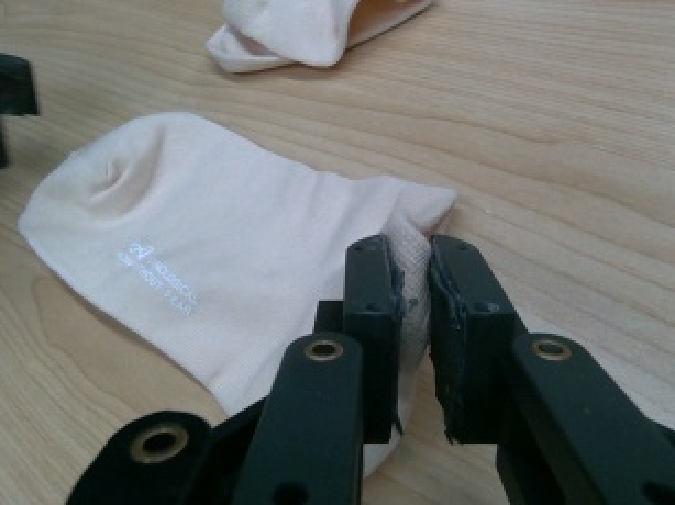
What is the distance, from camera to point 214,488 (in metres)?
0.057

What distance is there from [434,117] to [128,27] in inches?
8.13

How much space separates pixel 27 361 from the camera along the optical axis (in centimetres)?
16.8

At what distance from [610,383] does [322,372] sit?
3.8 centimetres

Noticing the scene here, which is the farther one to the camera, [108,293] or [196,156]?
[196,156]

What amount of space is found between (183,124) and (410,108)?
9.3 centimetres

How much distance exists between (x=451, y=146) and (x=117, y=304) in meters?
0.125

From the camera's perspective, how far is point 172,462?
5.4 cm

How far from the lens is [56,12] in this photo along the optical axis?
1.060 feet

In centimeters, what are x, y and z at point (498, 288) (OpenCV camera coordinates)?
(2.8, 0.6, 8.0)

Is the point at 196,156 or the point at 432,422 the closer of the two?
the point at 432,422

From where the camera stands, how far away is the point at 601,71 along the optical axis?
16.0 centimetres

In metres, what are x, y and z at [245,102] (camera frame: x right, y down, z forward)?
(-0.040, -0.065, 0.210)

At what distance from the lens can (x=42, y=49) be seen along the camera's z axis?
29.8 centimetres

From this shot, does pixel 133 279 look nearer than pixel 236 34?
Yes

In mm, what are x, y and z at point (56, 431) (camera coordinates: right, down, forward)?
(-85, 54, 150)

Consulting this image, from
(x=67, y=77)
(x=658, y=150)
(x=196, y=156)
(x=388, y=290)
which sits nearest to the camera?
(x=388, y=290)

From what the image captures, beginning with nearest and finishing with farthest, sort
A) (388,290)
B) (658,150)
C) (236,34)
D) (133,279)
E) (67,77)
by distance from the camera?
(388,290), (658,150), (133,279), (236,34), (67,77)

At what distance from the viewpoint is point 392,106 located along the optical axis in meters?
0.181

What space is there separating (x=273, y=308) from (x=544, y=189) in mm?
88

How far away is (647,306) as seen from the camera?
0.115 m

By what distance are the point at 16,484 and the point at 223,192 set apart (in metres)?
0.108

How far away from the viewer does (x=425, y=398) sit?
115 mm
